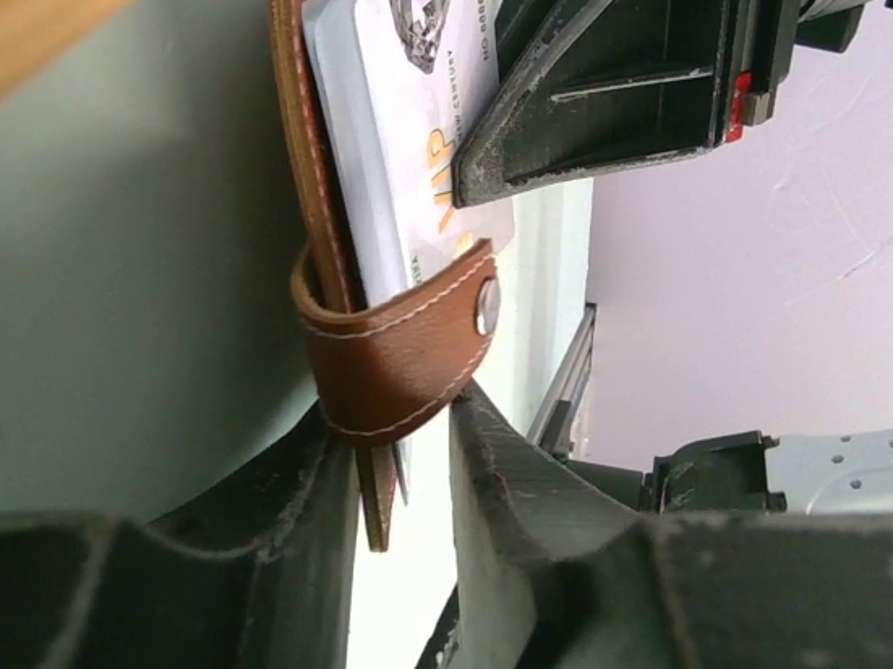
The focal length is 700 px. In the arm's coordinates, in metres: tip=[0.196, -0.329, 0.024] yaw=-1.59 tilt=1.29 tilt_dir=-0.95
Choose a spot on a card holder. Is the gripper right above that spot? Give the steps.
Card holder: pixel (396, 352)
Spot straight below the gripper: (320, 377)
Offset right in the image ≈ -0.034 m (measured parallel to the ground, though from here the point appears right of the landing spot)
Offset up in the image ≈ 0.020 m
Image right, in the arm's axes = (cos(yaw), sin(yaw)) = (cos(-1.59), sin(-1.59)) = (-0.019, -1.000)
Image up, in the arm's axes = (-sin(yaw), cos(yaw)) = (1.000, -0.019)
Move = offset right × image right + offset up × image up = -0.034 × (-0.019, -1.000) + 0.020 × (1.000, -0.019) = (0.021, 0.034) m
New position = tip + move = (0.196, -0.329) + (0.021, 0.034) = (0.217, -0.295) m
Length of the move = √(0.021² + 0.034²) = 0.040 m
Lined up (within 0.02 m)? 0.040 ≥ 0.02, so no
